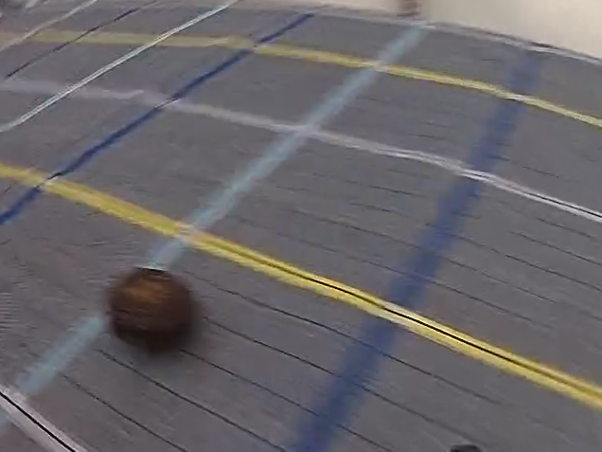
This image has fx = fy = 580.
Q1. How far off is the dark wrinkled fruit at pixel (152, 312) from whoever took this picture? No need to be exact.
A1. 8 inches

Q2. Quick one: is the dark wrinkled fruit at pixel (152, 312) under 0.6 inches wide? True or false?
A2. False

